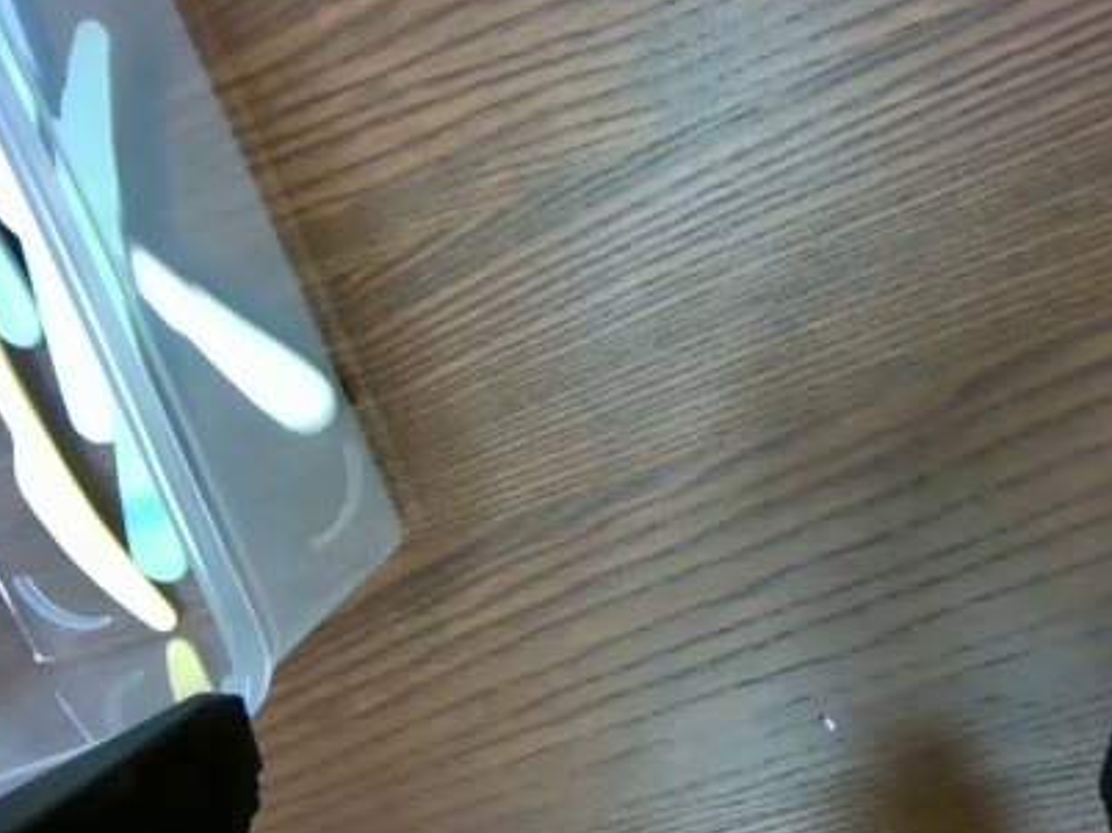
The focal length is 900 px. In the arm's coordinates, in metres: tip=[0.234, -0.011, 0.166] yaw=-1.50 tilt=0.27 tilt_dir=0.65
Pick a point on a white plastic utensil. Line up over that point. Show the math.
White plastic utensil: pixel (70, 518)
Going straight down, the gripper lands at: (758, 414)
Gap right in the picture: about -0.232 m
Gap up in the picture: about -0.042 m
Picture right, in the arm's axes = (cos(yaw), sin(yaw)) = (cos(-1.50), sin(-1.50)) = (0.071, -0.997)
Picture up, in the arm's axes = (-sin(yaw), cos(yaw)) = (0.997, 0.071)
Move = gap right * picture right + gap up * picture up = -0.232 * (0.071, -0.997) + (-0.042) * (0.997, 0.071) = (-0.058, 0.228) m
Target = tip + move = (0.234, -0.011) + (-0.058, 0.228) = (0.176, 0.217) m
Distance to move = sqrt((-0.058)^2 + 0.228^2) = 0.235 m
Lined up before moving (within 0.02 m)? 0.235 >= 0.02, so no
